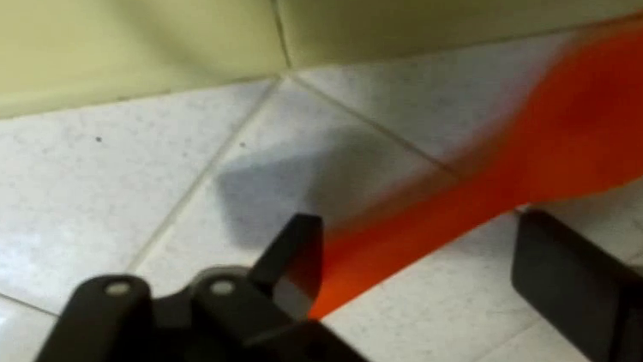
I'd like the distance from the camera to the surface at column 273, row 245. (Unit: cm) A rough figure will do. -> 14
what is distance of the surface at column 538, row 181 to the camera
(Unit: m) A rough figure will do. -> 0.15
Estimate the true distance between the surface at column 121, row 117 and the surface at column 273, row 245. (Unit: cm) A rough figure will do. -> 4
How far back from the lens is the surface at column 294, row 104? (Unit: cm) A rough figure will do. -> 14
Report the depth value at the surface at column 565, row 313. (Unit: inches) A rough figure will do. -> 6
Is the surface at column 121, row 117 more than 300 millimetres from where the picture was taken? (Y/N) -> N
